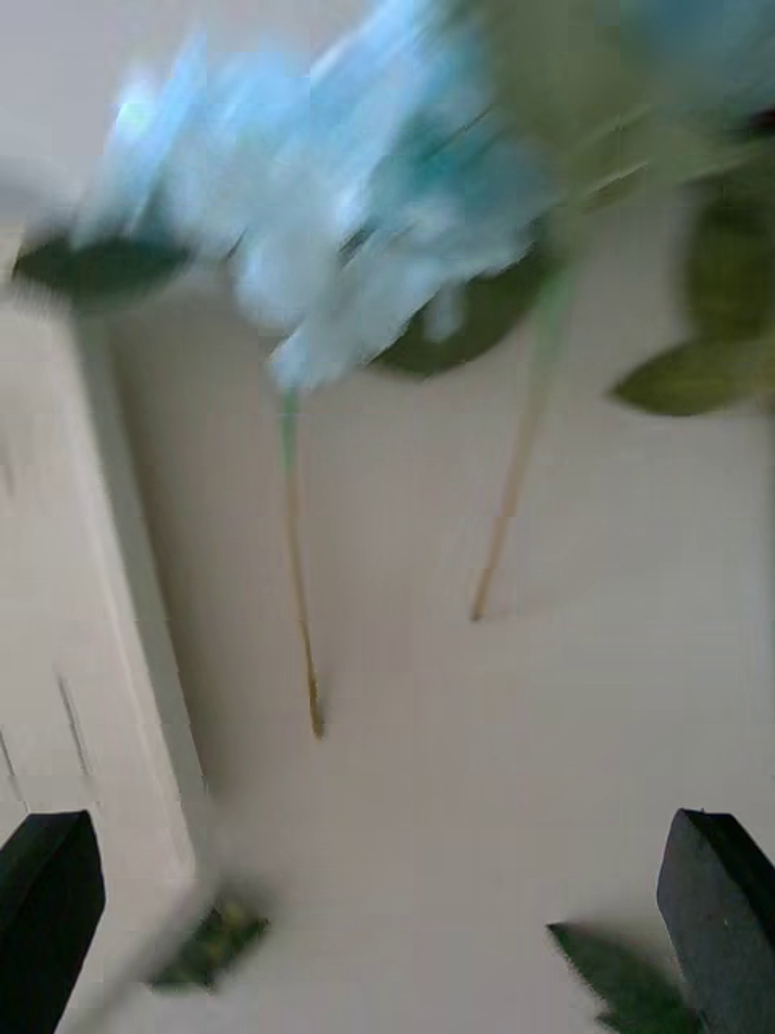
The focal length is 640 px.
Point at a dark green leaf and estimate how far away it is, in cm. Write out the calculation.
Position in the image: (690, 378)
Edge pixels: (687, 343), (687, 416)
Size in the image = 416 - 343 = 73 px
Real size ≈ 3.3 cm
Depth = focal length × real size / size in the image = 640 × 3.3 / 73 = 28.9 cm
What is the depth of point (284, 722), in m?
0.35
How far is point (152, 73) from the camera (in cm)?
29.1
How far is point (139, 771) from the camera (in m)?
0.35
